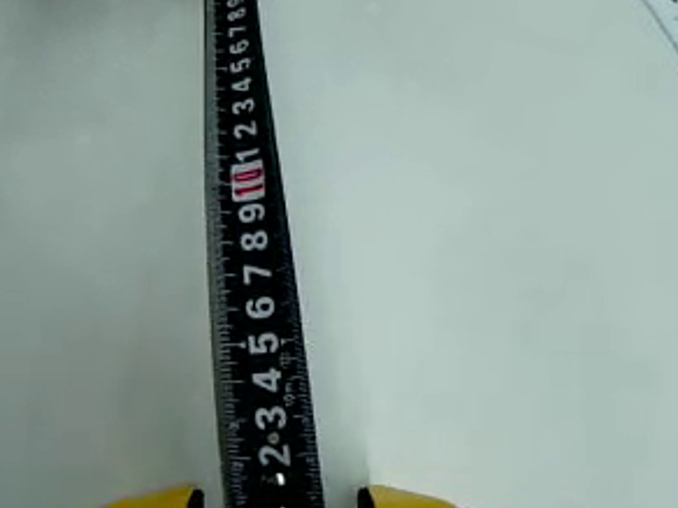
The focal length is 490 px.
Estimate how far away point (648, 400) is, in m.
0.137
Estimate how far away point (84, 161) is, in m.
0.163
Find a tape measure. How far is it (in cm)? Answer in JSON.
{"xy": [263, 395], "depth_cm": 12.5}
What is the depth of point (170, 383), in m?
0.138
